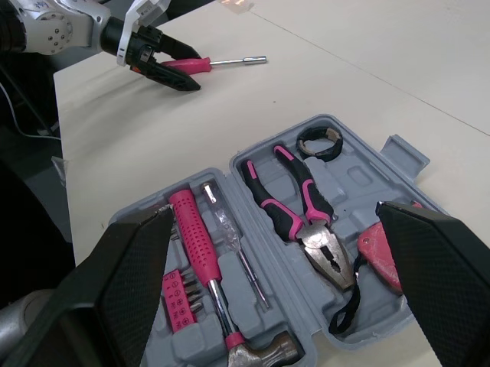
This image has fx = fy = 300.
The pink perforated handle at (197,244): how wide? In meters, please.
0.021 meters
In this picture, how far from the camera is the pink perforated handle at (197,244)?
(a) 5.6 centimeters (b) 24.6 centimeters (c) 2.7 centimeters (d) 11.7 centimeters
(b)
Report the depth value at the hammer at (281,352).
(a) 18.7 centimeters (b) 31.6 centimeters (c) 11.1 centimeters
(a)
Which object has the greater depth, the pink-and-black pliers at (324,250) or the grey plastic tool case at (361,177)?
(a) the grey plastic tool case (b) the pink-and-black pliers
(a)
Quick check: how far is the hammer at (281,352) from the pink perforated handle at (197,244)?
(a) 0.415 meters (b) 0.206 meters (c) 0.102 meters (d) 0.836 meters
(c)
